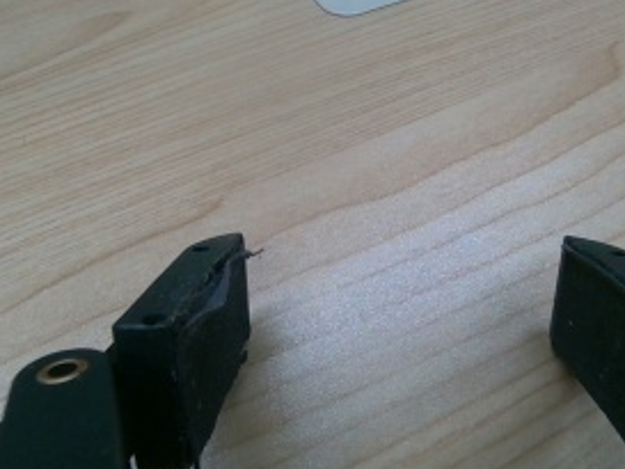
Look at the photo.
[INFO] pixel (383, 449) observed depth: 9 centimeters
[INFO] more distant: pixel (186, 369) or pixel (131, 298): pixel (131, 298)
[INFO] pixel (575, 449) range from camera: 9 centimeters
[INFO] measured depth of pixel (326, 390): 10 centimeters
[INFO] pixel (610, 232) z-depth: 11 centimeters
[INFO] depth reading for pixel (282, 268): 11 centimeters
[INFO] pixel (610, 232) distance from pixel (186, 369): 10 centimeters
